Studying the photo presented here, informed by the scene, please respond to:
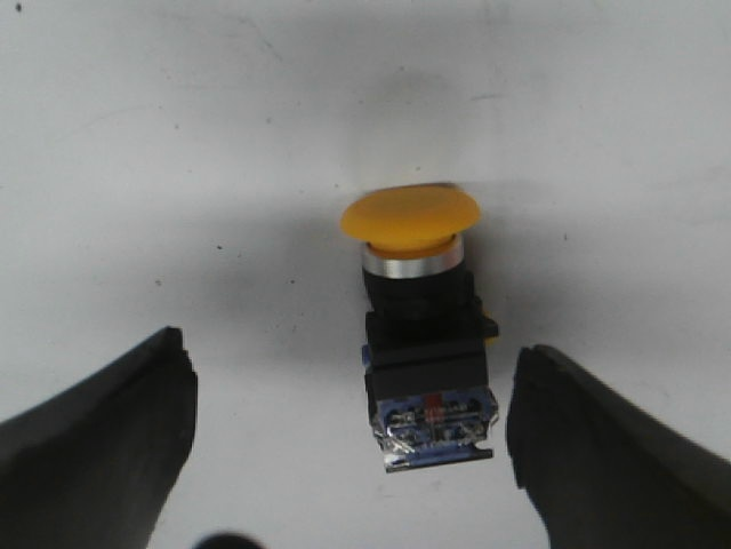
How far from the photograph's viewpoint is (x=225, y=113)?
16.5cm

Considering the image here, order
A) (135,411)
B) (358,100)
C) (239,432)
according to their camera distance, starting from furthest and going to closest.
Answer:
(239,432), (358,100), (135,411)

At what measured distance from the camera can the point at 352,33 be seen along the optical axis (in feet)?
0.531

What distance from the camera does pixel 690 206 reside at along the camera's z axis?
180mm

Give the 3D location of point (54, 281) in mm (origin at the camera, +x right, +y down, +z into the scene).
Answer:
(-96, 10, 173)

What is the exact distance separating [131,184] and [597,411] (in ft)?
0.461

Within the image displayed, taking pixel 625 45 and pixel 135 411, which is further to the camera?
pixel 625 45

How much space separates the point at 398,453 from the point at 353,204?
0.074 m

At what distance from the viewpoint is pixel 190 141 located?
6.54 inches

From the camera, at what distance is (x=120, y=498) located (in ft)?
0.287

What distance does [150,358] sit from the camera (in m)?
0.099

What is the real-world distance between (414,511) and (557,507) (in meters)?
0.118

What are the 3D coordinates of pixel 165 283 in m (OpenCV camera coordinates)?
(-0.063, 0.011, 0.176)

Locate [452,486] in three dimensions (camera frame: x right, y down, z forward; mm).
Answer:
(31, 84, 199)

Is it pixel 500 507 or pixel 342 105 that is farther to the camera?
pixel 500 507

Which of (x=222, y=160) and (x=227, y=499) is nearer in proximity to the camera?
(x=222, y=160)

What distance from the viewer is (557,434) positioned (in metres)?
0.095

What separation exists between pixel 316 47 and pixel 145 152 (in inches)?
2.32

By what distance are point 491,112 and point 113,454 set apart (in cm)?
13.4

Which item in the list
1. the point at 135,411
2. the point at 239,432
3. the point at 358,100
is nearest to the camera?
the point at 135,411

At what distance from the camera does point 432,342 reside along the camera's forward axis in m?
0.155

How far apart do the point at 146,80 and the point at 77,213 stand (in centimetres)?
4.5

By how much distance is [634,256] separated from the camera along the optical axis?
0.182 metres
